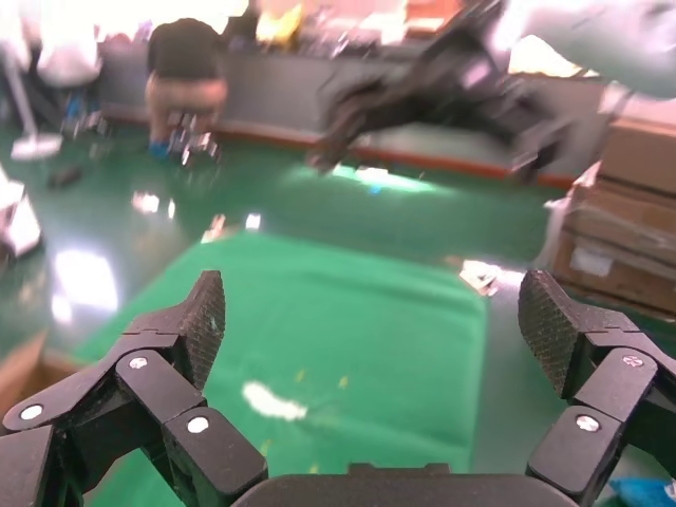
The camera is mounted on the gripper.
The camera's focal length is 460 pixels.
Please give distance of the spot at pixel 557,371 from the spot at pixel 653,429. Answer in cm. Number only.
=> 3.1
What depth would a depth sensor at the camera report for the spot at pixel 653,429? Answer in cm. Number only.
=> 9.9
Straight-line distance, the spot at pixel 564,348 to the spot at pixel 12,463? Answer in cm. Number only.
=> 12.8
